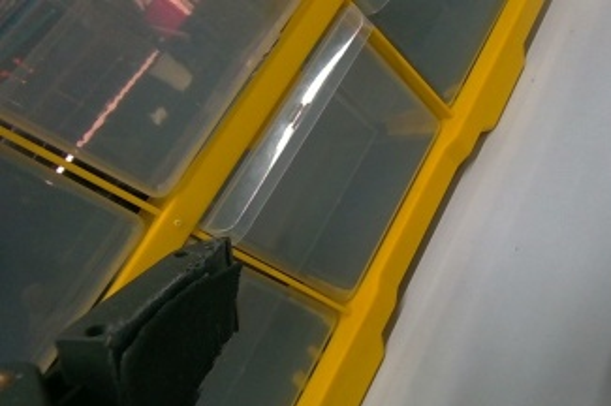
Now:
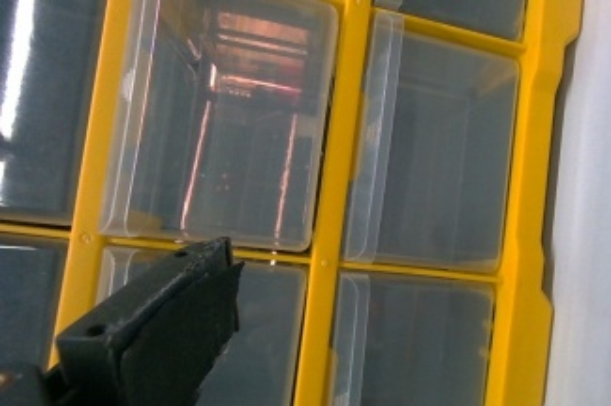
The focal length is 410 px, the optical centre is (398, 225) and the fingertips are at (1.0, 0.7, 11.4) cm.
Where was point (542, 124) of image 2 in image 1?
[439, 186]
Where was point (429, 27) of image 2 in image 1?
[386, 49]
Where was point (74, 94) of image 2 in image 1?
out of view
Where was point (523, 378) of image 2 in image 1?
out of view
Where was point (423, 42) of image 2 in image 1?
[375, 59]
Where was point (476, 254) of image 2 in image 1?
[327, 277]
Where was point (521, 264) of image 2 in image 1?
[375, 303]
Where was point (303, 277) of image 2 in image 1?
[140, 226]
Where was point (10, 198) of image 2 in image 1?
out of view
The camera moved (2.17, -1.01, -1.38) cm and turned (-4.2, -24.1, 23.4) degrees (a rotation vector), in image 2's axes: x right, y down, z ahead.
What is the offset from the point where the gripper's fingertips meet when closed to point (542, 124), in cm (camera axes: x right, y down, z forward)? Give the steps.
Same point in image 1: (439, 186)
Lens distortion: small
Corrected for the turn = (439, 186) rotated by (4.2, 24.1, -23.4) degrees = (599, 95)
Disparity in x = 599 - 542 = 57 px
Pixels from centre = 599 - 398 = 201 px
Depth = (focal length · move right - pixels from centre · move ahead) / disparity = (410 · 2.17 - 201 · (-1.38)) / 57 = (889.7 - (-277.38)) / 57 = 1167.08 / 57 = 20.5 cm
Right of the camera = (x - centre x) · depth / focal length = (542 - 398) · 20.5 / 410 = 7.2 cm
Down from the camera = (y - centre y) · depth / focal length = (124 - 225) · 20.5 / 410 = -5.0 cm
Offset = (right, down, depth) - fingertips = (7.2, -5.0, 20.5) - (1.0, 0.7, 11.4) = (6.2, -5.7, 9.1) cm
Between the fingers? no
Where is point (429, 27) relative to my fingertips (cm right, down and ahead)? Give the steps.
Same point in image 1: (386, 49)
Lens distortion: small
Corrected for the turn = (386, 49) rotated by (4.2, 24.1, -23.4) degrees = (480, -11)
Disparity in x = 480 - 429 = 51 px
Pixels from centre = 480 - 398 = 82 px
Depth = (focal length · move right - pixels from centre · move ahead) / disparity = (410 · 2.17 - 82 · (-1.38)) / 51 = (889.7 - (-113.16)) / 51 = 1002.86 / 51 = 19.7 cm
Right of the camera = (x - centre x) · depth / focal length = (429 - 398) · 19.7 / 410 = 1.5 cm
Down from the camera = (y - centre y) · depth / focal length = (27 - 225) · 19.7 / 410 = -9.5 cm
Offset = (right, down, depth) - fingertips = (1.5, -9.5, 19.7) - (1.0, 0.7, 11.4) = (0.5, -10.2, 8.3) cm
Between the fingers? no
